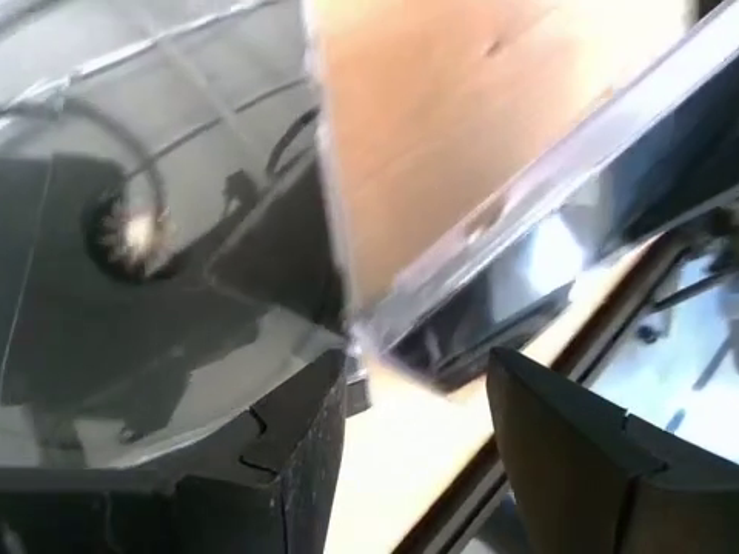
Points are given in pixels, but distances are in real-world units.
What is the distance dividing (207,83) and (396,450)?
153 millimetres

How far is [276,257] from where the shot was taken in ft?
0.55

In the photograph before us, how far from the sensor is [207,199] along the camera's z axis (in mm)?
153

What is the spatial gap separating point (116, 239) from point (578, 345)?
223mm

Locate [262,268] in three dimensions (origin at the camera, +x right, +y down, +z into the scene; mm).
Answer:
(-36, -3, 165)

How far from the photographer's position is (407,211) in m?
0.19

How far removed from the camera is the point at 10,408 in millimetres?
130

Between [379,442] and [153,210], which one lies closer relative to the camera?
[153,210]

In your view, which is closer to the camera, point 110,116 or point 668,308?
point 110,116

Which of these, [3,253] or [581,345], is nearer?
[3,253]

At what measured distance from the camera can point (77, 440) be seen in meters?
0.14

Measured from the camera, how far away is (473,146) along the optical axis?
0.21m

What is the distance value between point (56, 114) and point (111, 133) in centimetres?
1.4

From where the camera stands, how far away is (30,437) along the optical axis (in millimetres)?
134

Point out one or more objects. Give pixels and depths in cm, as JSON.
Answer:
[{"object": "smoky grey jewel case", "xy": [125, 231], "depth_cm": 14.1}]

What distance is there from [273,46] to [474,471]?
197 mm

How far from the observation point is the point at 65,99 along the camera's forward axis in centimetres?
13.0

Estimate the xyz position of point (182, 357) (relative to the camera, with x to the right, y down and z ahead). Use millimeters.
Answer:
(-58, 25, 154)
